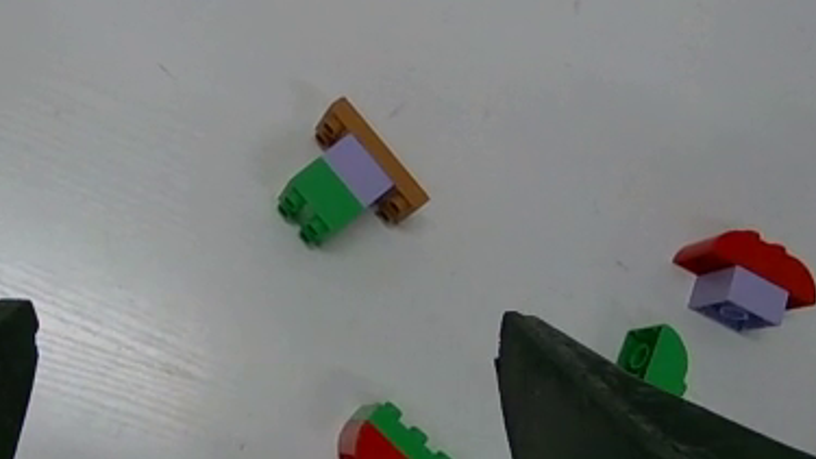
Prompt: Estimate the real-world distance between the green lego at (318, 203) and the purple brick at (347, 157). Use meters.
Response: 0.026 m.

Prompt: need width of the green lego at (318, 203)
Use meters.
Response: 0.030 m.

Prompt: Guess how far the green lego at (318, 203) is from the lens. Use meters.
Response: 0.386 m.

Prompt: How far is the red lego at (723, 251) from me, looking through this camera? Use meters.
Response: 0.425 m.

